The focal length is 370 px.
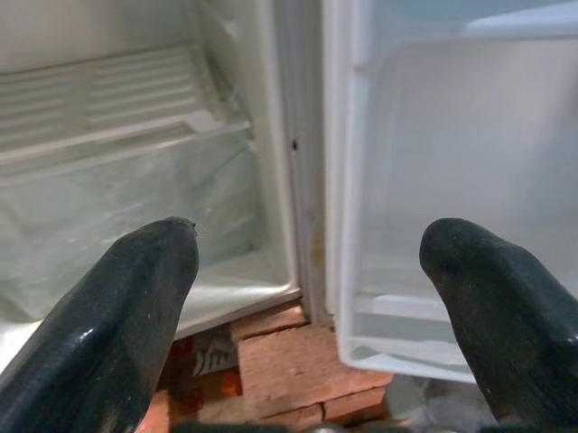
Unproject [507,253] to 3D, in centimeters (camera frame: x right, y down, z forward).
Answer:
(4.3, 0.7, 7.3)

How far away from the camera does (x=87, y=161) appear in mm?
382

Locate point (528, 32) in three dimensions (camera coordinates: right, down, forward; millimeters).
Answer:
(105, -82, 163)

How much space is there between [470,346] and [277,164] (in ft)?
0.988

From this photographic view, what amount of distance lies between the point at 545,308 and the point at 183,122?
1.251ft

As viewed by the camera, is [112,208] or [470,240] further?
[112,208]

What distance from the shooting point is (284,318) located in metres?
0.529

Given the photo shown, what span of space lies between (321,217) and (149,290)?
28.5cm

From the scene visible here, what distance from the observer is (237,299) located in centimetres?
50.1

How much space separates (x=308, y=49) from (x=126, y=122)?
0.231 metres

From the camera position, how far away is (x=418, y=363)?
0.359 meters

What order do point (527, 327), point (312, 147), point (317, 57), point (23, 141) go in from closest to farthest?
point (527, 327), point (317, 57), point (312, 147), point (23, 141)

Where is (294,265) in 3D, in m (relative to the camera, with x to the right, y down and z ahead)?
(0.004, 0.062, 0.468)

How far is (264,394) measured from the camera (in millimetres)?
464

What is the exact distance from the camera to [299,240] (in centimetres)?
40.8

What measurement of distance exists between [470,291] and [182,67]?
0.481 meters

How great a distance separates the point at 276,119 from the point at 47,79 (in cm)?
36.1

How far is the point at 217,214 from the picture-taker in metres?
0.488

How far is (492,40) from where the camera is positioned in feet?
0.553

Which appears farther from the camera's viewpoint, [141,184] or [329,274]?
[141,184]

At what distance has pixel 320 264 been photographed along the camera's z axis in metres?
0.395

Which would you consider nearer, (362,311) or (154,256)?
(154,256)

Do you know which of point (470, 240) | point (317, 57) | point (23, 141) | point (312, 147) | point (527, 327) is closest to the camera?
point (527, 327)
